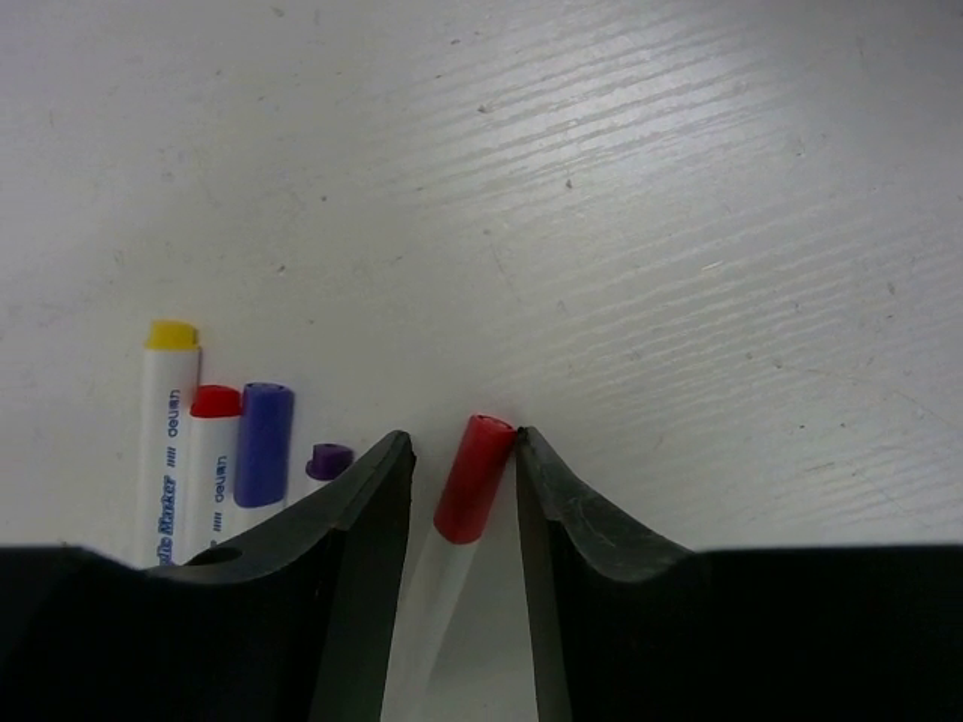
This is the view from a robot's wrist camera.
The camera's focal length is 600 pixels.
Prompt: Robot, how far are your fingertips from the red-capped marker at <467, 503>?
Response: approx. 0.6 inches

